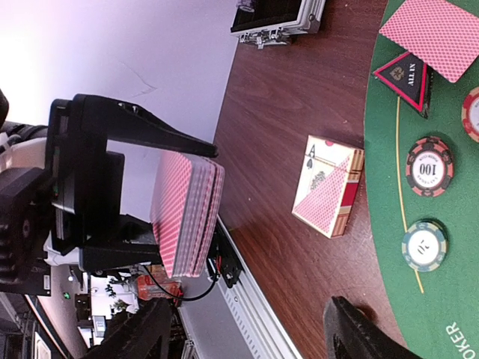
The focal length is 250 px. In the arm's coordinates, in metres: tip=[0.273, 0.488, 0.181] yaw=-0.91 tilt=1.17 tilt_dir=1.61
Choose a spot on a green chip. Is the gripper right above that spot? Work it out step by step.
Green chip: at (424, 243)
Where the gripper would land: (417, 257)
Offset right in the picture ≈ 0.006 m
Offset up in the picture ≈ 0.011 m
Picture right, in the arm's axes = (cos(yaw), sin(yaw)) = (cos(-0.91), sin(-0.91)) = (0.614, -0.790)
Picture up, in the arm's axes = (-sin(yaw), cos(yaw)) = (0.790, 0.614)
Move = offset right × picture right + offset up × picture up = 0.006 × (0.614, -0.790) + 0.011 × (0.790, 0.614) = (0.012, 0.002) m
Target = tip + move = (0.273, 0.488) + (0.012, 0.002) = (0.285, 0.490) m
Distance to move = √(0.012² + 0.002²) = 0.012 m
Lined up (within 0.02 m)? 0.012 < 0.02, so yes
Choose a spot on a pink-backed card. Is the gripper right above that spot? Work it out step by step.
Pink-backed card: at (432, 29)
Where the gripper would land: (417, 257)
Offset right in the picture ≈ 0.052 m
Offset up in the picture ≈ 0.175 m
Picture right, in the arm's axes = (cos(yaw), sin(yaw)) = (cos(-0.91), sin(-0.91)) = (0.614, -0.790)
Picture up, in the arm's axes = (-sin(yaw), cos(yaw)) = (0.790, 0.614)
Move = offset right × picture right + offset up × picture up = 0.052 × (0.614, -0.790) + 0.175 × (0.790, 0.614) = (0.170, 0.066) m
Target = tip + move = (0.273, 0.488) + (0.170, 0.066) = (0.443, 0.554) m
Distance to move = √(0.170² + 0.066²) = 0.182 m
Lined up (within 0.02 m)? 0.182 ≥ 0.02, so no
